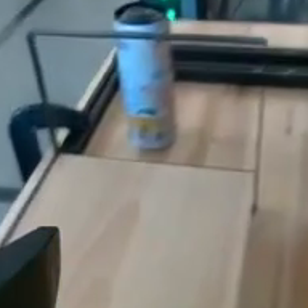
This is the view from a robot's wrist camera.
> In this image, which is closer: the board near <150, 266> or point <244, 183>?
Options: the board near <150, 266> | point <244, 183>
the board near <150, 266>
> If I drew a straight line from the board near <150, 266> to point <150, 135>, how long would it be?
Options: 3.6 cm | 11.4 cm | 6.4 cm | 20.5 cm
20.5 cm
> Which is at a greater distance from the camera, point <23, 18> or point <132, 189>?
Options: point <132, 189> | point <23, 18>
point <23, 18>
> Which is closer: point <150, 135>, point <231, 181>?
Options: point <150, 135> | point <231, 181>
point <231, 181>
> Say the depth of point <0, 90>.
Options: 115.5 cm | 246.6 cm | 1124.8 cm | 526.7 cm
246.6 cm
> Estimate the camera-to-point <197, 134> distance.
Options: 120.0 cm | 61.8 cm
61.8 cm
